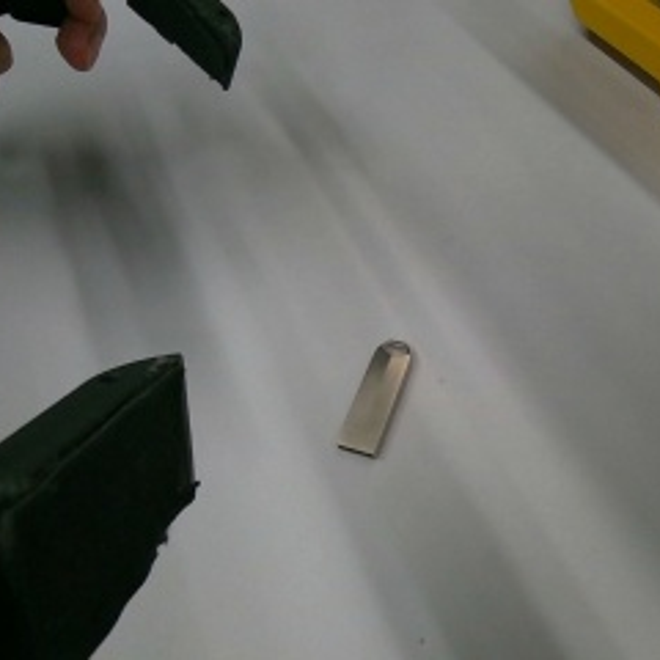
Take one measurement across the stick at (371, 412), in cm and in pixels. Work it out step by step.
True size: about 3.9 cm
Endpoints: (355, 451), (401, 342)
Size in pixels = sqrt((401 - 355)^2 + (451 - 342)^2) = 118 px
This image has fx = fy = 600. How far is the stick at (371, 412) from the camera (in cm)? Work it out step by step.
Depth = focal length * true size / size in pixels = 600 * 3.9 / 118 = 19.8 cm
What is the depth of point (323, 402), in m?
0.19
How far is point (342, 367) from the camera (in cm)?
19.8
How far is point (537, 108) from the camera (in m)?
0.26
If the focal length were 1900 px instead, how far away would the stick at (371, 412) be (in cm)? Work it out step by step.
Depth = focal length * true size / size in pixels = 1900 * 3.9 / 118 = 62.8 cm
